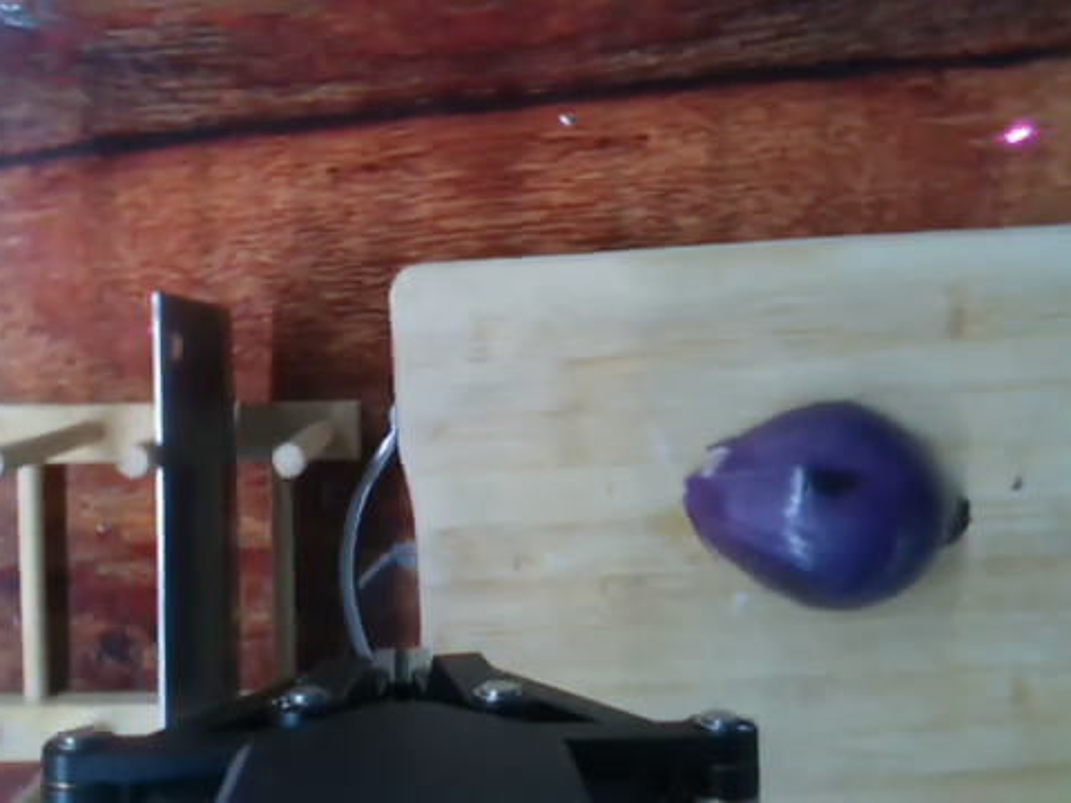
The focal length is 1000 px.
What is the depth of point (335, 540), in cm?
38.8
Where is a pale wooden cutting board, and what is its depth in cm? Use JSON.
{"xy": [596, 402], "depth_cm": 37.0}
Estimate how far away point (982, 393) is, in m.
0.37
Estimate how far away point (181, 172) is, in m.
0.39
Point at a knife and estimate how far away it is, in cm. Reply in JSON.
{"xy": [195, 491], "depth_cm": 32.0}
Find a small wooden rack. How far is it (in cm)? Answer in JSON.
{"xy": [36, 447], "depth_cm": 30.9}
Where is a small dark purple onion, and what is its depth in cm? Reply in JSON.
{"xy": [826, 502], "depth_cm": 34.1}
